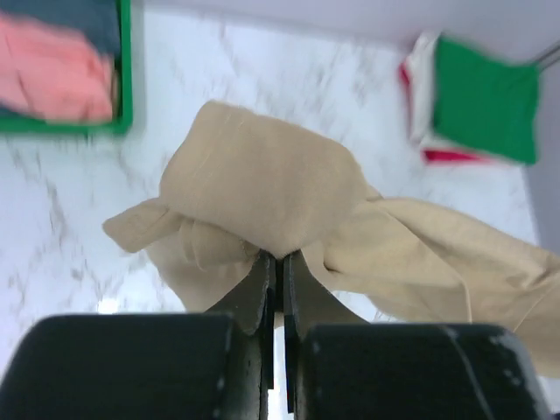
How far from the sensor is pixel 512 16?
61.6cm

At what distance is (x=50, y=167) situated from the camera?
0.448 m

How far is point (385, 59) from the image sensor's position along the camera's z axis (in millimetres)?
654

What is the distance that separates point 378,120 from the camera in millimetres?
619

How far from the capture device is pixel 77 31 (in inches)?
17.39

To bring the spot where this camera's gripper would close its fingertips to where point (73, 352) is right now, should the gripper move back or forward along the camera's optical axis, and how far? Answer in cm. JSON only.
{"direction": "back", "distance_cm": 11.8}

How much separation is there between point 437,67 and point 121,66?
496 millimetres

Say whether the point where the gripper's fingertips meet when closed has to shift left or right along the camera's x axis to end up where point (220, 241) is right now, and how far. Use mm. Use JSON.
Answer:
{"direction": "left", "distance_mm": 28}

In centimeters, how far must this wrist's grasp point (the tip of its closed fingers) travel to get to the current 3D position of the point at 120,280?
37.1

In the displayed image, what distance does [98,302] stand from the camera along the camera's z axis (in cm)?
43.2

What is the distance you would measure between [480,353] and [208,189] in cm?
13.7

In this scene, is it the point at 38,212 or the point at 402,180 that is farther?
the point at 402,180

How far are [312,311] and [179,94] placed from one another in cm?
51.2

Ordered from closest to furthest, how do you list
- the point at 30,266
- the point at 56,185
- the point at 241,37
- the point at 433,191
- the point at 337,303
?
the point at 337,303 → the point at 30,266 → the point at 56,185 → the point at 241,37 → the point at 433,191

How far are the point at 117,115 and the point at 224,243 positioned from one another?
371 mm

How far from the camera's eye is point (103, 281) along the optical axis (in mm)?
439

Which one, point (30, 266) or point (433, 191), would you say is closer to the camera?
point (30, 266)

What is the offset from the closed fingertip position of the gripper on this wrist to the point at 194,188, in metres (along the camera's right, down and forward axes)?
(-0.040, -0.029, 0.008)

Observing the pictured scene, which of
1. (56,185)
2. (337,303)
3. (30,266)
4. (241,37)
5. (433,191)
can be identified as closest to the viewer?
(337,303)

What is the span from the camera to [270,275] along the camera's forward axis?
0.357ft

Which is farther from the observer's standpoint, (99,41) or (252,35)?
(252,35)

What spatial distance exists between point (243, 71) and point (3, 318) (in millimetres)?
472

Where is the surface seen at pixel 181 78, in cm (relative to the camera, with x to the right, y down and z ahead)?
(-15.9, -20.6, 52.7)

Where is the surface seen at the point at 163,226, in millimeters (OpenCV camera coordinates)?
(-60, 7, 170)

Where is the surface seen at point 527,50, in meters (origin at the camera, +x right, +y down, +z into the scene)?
(0.513, -0.341, 0.717)

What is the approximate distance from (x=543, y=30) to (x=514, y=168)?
268 mm

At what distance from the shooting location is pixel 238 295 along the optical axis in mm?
91
